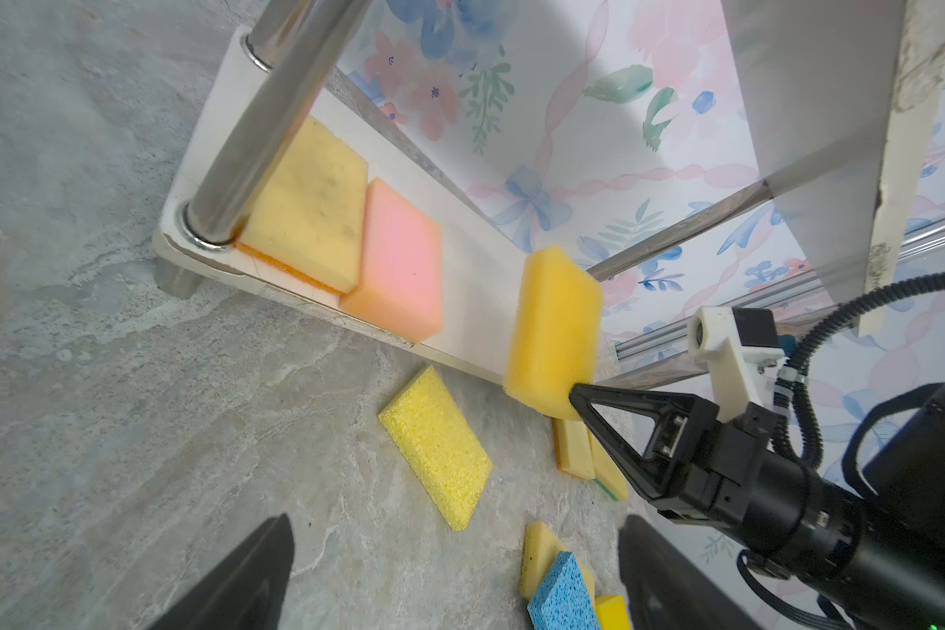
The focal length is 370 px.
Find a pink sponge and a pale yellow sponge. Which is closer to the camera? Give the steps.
Pink sponge: pixel (394, 298), depth: about 25.2 cm
Pale yellow sponge: pixel (424, 423), depth: about 33.7 cm
Compare the depths: 25.2 < 33.7
Closer to the camera: pink sponge
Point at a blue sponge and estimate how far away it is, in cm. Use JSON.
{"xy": [561, 605], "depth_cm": 35.3}
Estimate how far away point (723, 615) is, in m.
0.06
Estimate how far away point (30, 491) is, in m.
0.17
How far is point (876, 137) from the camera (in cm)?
16.7
